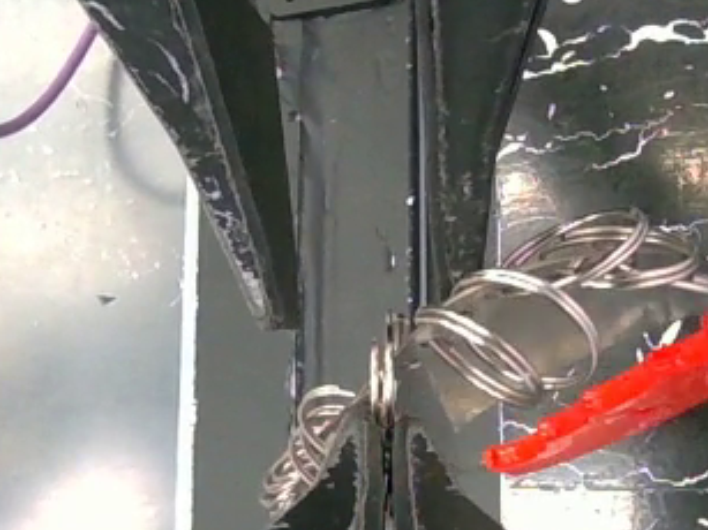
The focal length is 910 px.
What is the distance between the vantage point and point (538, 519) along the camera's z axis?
0.400 m

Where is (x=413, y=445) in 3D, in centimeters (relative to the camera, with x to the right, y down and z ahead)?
(0.8, 2.6, 12.6)

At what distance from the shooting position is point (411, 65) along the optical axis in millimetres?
465

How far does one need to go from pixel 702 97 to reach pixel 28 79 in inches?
15.18

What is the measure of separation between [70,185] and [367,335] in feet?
0.679

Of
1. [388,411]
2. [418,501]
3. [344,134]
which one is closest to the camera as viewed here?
[418,501]

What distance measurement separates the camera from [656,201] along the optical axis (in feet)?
1.333

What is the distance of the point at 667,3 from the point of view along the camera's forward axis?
42.1 cm

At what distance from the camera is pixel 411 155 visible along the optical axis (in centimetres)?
45.6

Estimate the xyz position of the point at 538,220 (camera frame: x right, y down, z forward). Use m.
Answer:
(0.087, -0.021, 0.426)

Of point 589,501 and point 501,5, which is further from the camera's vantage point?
point 589,501

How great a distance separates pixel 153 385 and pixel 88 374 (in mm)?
43

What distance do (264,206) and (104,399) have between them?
387 millimetres

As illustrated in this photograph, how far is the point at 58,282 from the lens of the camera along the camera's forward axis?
523mm

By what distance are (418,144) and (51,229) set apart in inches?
8.75

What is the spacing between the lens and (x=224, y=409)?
0.466 metres

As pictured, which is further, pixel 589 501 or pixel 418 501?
pixel 589 501

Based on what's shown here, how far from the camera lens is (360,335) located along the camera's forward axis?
44.6cm

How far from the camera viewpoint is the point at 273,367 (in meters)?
0.460

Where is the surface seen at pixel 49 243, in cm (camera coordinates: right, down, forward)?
(-17.5, -1.2, 53.0)

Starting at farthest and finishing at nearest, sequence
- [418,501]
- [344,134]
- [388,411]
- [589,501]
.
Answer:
[344,134], [589,501], [388,411], [418,501]

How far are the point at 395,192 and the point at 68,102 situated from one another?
21.6 centimetres

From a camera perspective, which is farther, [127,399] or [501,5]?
[127,399]
